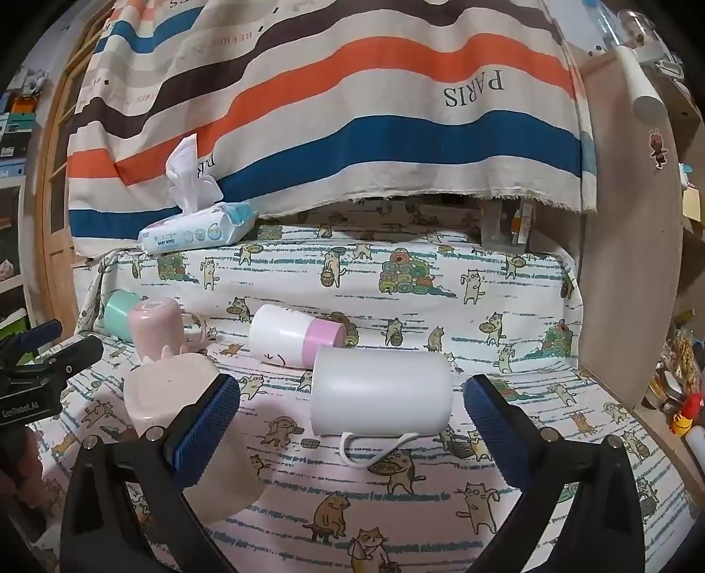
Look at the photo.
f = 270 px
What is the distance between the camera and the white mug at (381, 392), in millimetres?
Roughly 199 mm from the viewpoint.

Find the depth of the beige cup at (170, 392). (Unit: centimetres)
I'd say 12.0 cm.

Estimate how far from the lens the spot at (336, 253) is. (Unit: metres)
Its depth is about 0.372 m.

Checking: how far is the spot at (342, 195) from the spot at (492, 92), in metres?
I get 0.261 m.

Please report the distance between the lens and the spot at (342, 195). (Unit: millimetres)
Depth: 357 mm.

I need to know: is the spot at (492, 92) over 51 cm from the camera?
nope

